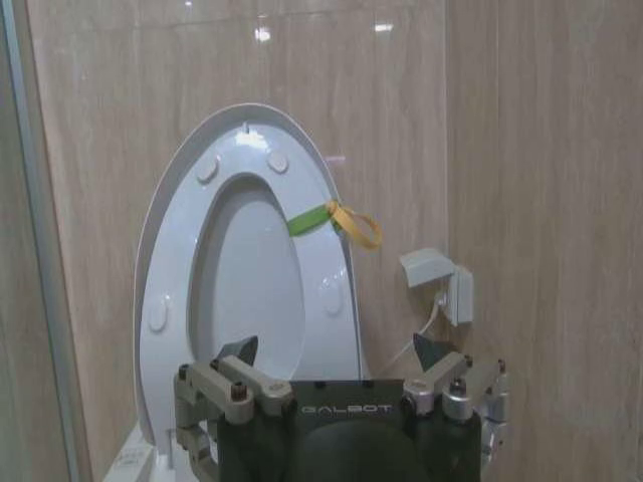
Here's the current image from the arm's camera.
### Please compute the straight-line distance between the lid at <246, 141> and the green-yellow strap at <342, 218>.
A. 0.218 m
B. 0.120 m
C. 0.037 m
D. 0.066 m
A. 0.218 m

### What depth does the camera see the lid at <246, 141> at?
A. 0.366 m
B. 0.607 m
B. 0.607 m

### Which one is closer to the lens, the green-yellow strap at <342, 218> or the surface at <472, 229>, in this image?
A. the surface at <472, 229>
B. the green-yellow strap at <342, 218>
B. the green-yellow strap at <342, 218>

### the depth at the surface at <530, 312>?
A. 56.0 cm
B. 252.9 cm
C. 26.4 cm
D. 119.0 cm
A. 56.0 cm

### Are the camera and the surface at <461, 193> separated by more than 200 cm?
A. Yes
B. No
B. No

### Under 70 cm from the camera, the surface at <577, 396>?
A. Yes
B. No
A. Yes

